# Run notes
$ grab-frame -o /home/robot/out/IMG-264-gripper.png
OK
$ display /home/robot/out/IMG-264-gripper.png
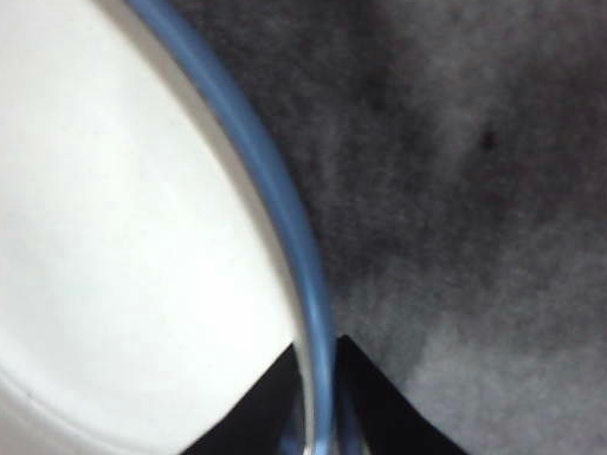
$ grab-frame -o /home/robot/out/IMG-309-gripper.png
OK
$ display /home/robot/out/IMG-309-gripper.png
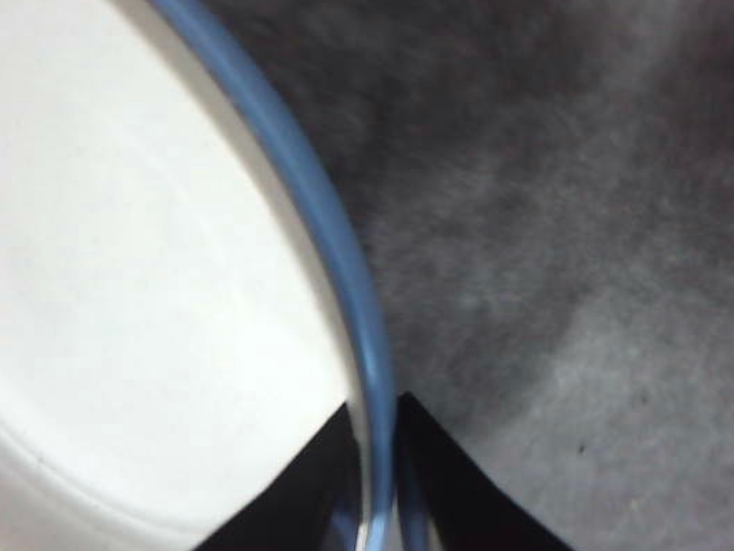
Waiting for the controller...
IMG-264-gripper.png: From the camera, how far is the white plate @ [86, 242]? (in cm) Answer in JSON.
{"result_cm": 16.8}
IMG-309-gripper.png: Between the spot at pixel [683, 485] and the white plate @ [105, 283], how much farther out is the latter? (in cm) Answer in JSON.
{"result_cm": 2.6}
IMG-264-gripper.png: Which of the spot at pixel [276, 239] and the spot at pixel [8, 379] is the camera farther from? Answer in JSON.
{"result": "spot at pixel [8, 379]"}
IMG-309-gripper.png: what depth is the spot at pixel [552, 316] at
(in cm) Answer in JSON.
{"result_cm": 14.6}
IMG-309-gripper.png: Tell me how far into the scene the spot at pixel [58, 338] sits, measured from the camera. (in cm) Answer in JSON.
{"result_cm": 18.7}
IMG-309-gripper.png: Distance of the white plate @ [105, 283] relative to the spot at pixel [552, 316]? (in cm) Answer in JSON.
{"result_cm": 11.6}
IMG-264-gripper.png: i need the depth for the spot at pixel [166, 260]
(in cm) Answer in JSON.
{"result_cm": 15.6}
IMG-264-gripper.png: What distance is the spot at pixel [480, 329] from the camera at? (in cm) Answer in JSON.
{"result_cm": 12.1}
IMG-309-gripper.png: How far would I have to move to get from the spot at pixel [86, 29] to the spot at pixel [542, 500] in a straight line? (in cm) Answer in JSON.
{"result_cm": 15.7}
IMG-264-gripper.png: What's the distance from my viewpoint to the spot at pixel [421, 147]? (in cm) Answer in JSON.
{"result_cm": 11.2}
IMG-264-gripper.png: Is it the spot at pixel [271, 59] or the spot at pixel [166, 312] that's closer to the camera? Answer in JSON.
{"result": "spot at pixel [271, 59]"}
